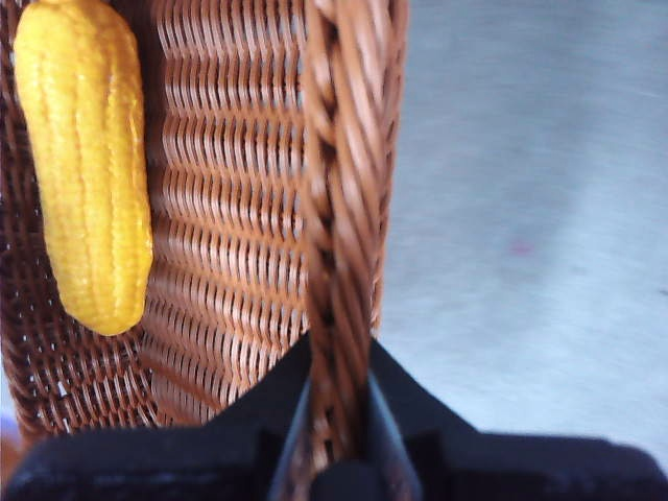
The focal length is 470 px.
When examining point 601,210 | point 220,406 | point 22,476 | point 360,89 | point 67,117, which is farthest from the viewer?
point 601,210

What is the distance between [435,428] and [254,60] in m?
0.148

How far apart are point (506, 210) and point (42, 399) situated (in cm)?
28.2

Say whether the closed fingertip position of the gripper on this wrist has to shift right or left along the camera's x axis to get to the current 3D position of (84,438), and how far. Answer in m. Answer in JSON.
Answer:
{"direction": "left", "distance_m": 0.030}

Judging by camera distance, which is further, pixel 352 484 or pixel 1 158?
pixel 1 158

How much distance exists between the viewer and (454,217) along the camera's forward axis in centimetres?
31.0

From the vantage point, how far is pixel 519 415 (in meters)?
0.322

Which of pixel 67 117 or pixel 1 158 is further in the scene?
pixel 1 158

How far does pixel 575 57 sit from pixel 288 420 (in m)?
0.295

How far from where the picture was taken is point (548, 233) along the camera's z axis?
0.305m

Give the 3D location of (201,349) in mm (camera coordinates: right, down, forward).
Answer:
(-64, 46, 216)

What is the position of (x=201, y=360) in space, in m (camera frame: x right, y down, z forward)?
(-0.065, 0.051, 0.217)

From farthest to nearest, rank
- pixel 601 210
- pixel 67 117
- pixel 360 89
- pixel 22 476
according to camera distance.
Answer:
pixel 601 210 → pixel 67 117 → pixel 360 89 → pixel 22 476

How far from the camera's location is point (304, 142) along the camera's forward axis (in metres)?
0.171

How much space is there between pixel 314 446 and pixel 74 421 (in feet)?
0.646

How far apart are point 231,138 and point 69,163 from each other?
0.068 m

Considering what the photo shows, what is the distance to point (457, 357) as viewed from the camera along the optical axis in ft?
1.063

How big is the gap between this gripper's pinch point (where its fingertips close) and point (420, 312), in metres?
0.198

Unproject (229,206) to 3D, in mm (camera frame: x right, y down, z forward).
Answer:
(-47, -18, 194)

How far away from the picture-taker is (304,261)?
0.180 meters

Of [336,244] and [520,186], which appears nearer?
[336,244]

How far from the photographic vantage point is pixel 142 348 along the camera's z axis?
24.3cm

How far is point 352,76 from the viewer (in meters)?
0.089

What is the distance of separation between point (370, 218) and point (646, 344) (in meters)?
0.291

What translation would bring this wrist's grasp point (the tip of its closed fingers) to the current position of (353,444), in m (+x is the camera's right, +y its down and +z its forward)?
(0.002, 0.016, -0.033)

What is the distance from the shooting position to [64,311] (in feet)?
0.766

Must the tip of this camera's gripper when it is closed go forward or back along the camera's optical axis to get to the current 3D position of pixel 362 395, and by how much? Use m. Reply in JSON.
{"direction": "back", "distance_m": 0.036}
